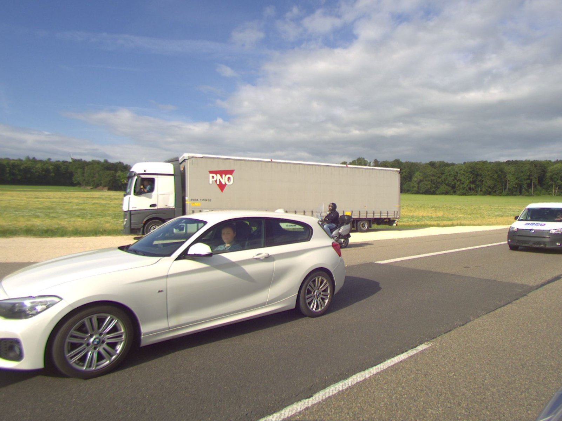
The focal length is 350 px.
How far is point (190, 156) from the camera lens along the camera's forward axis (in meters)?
17.4

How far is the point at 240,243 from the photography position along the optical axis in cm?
446

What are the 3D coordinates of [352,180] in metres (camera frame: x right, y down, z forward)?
(4.40, -1.77, 21.18)

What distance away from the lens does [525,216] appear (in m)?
12.7

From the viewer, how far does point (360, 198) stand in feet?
70.1

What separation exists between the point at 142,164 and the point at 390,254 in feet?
39.6

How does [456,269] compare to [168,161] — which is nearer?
[456,269]

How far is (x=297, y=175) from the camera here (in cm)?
1973

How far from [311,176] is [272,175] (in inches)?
94.8

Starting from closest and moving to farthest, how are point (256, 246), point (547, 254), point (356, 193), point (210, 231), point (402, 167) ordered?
point (210, 231), point (256, 246), point (547, 254), point (356, 193), point (402, 167)

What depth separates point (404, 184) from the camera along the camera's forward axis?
72.7 feet

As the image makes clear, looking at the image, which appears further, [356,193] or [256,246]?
[356,193]

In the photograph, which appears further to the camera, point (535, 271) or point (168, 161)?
point (168, 161)

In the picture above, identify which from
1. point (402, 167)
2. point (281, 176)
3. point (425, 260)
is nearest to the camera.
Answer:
point (425, 260)

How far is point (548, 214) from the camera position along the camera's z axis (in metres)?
13.5

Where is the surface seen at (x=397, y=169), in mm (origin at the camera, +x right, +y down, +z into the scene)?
(7644, -2570, 22501)

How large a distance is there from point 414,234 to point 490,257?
9.25m

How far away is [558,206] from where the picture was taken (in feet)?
40.9

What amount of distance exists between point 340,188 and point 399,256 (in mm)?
10527

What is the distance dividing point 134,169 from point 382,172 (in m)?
14.4

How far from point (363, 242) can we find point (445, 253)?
407 centimetres

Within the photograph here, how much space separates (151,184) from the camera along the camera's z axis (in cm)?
1717

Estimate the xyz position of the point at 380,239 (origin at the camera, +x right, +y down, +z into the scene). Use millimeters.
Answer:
(4853, 1328, 16746)
